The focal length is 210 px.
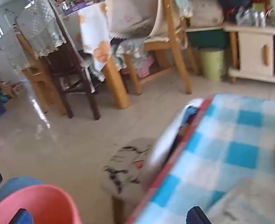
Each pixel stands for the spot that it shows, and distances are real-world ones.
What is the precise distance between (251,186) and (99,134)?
117.0 centimetres

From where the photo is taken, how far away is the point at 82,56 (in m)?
1.317

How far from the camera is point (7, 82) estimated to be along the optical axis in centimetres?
303.7

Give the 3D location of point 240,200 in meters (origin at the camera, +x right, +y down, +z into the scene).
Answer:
(0.143, 0.110, 0.236)

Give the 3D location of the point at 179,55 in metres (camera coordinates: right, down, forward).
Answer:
(0.287, -0.390, 1.357)

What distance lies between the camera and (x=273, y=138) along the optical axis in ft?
1.083

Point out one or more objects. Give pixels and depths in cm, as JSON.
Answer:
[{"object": "flat grey packet", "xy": [241, 204], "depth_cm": 23.1}]

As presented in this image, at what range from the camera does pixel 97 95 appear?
190.7 cm

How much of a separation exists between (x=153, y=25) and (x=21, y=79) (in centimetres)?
292.7

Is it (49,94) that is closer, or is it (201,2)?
(201,2)

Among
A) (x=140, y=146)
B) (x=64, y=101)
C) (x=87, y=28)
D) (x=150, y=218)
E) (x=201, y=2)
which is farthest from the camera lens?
(x=64, y=101)

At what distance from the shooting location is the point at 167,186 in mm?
296

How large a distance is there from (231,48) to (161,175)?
1319 mm

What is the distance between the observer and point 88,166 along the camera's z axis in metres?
1.104

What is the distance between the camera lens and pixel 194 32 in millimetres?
1474

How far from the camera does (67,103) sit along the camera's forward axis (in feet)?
5.400

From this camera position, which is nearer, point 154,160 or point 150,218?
point 150,218

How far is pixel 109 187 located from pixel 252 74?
1.262 metres
